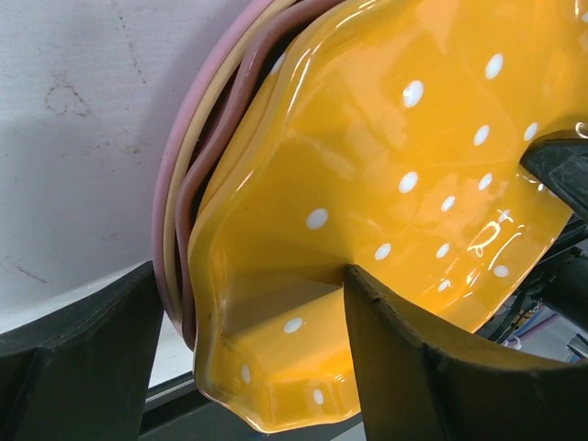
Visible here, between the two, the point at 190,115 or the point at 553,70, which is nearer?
the point at 190,115

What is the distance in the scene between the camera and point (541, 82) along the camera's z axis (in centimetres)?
15.5

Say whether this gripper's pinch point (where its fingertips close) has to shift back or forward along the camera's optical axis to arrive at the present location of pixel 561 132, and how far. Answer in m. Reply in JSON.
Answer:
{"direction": "forward", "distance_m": 0.027}

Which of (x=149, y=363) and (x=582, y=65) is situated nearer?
(x=149, y=363)

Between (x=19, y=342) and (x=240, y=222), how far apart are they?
0.06m

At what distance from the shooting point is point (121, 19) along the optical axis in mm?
112

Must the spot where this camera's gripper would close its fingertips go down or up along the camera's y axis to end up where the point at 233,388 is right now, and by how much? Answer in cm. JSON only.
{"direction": "down", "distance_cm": 3.9}

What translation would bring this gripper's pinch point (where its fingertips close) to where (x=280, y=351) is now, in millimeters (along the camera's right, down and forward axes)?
(9, 32, 6)

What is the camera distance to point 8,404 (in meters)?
0.06

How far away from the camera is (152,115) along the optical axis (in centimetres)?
13.0

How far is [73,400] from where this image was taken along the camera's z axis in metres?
0.07

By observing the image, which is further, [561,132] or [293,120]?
[561,132]

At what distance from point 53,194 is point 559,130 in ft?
0.66

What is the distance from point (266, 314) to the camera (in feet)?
0.46

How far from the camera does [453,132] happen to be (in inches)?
5.63

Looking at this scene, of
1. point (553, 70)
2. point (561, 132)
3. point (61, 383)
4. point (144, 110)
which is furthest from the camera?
point (561, 132)

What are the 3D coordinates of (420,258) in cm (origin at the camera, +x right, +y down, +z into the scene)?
(5.4, 1.7, 17.5)

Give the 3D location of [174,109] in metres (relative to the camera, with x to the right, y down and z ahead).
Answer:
(-0.041, -0.038, 0.133)

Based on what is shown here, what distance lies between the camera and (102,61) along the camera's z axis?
114 millimetres

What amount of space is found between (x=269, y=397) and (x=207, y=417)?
104 mm

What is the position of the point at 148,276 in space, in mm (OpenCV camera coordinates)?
(-46, 17, 122)

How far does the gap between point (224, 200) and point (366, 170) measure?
51 millimetres

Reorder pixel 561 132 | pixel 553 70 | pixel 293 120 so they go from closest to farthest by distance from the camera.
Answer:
pixel 293 120 → pixel 553 70 → pixel 561 132

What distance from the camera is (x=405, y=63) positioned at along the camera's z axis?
0.375ft

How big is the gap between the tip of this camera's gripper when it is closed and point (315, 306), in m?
0.03

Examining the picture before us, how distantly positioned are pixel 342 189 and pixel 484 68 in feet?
0.20

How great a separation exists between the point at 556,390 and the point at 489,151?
0.442 feet
